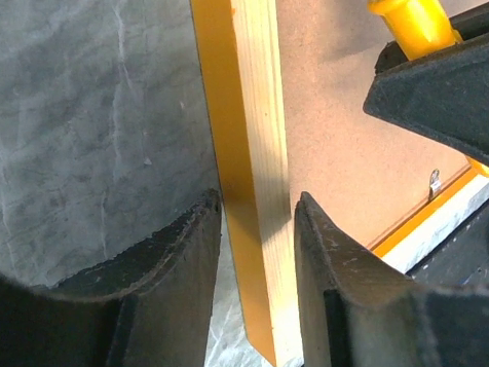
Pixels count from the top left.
Is the gripper going to be short of the metal retaining clip at (434, 183) even after moving 1.6 inches in the direction it points?
Yes.
Which way is the metal retaining clip at (434, 183) from the fingertips, left or right, and how far?
Right 3.8 inches.
